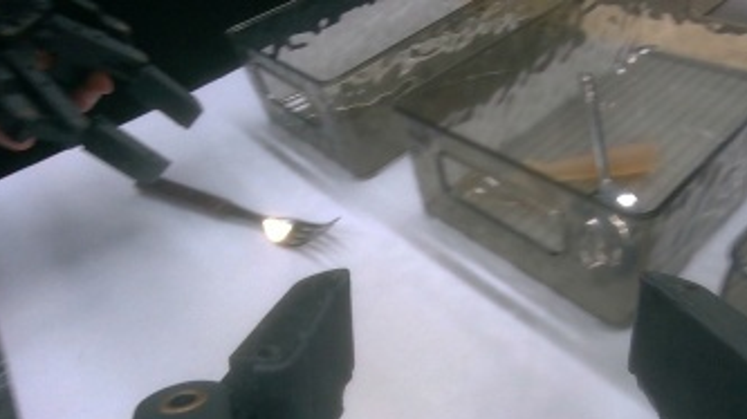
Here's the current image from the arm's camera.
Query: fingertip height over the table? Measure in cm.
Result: 11.8
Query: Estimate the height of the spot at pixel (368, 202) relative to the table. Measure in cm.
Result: 0.0
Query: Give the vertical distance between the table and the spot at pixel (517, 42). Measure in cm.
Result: 6.7
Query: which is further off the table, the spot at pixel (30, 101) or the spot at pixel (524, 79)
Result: spot at pixel (30, 101)
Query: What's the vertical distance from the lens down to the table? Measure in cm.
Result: 20.7
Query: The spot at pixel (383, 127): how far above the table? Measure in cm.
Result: 2.9
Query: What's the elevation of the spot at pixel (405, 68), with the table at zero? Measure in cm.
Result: 5.9
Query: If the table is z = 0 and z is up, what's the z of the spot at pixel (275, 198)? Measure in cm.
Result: 0.0
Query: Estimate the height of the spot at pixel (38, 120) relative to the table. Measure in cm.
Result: 10.5
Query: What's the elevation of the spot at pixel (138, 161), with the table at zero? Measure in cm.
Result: 6.4
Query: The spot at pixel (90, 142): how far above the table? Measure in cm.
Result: 8.2
